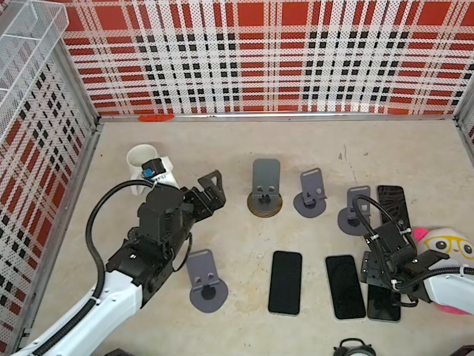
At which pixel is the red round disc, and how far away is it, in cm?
(151, 118), 127.3 cm
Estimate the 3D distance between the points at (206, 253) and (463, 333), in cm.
57.3
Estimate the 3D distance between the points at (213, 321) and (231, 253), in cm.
15.7
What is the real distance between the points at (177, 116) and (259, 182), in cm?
46.9
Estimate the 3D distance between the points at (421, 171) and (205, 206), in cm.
67.0
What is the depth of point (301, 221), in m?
1.014
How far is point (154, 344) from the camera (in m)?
0.825
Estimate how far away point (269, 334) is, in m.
0.827
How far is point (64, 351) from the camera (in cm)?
45.3
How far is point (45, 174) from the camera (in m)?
1.019
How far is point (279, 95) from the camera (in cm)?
124.9
